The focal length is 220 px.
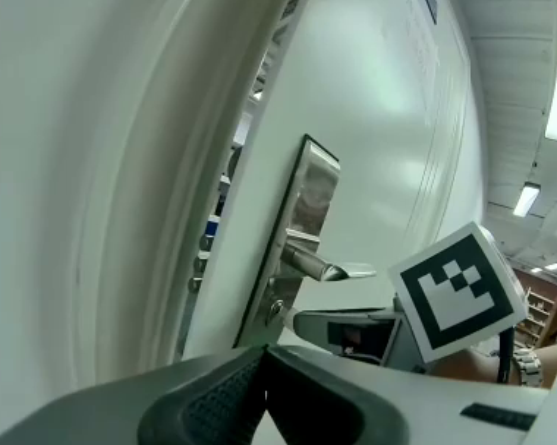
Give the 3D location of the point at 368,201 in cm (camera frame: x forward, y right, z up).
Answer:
(36.5, 15.3, 3.7)

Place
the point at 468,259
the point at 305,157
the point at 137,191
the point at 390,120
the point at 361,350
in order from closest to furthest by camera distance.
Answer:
the point at 468,259 → the point at 361,350 → the point at 137,191 → the point at 305,157 → the point at 390,120

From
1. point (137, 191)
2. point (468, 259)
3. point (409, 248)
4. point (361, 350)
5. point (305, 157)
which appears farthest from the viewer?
point (409, 248)

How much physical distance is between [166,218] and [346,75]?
26.9cm

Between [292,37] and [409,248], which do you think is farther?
[409,248]

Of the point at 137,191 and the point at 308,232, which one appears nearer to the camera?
the point at 137,191

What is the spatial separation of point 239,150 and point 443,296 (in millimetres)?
192

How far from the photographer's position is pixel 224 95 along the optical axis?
0.700 ft

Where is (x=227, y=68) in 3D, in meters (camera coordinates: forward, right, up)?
(0.208, -0.051, 0.166)

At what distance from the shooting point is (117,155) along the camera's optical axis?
0.537ft

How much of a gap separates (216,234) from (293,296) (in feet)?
0.44

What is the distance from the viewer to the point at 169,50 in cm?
16.5

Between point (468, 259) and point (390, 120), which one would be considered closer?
point (468, 259)

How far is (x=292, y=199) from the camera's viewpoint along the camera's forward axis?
0.22 meters

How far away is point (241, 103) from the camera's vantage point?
0.678ft

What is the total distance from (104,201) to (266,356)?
0.607 feet

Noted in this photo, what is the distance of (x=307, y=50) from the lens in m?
0.20

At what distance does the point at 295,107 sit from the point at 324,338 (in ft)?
0.71

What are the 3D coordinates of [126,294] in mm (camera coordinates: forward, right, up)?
(191, -156, -74)

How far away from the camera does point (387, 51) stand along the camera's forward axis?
30.2cm

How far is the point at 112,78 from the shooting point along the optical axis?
0.15 m

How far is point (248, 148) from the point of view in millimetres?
187

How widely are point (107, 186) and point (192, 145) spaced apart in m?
0.09
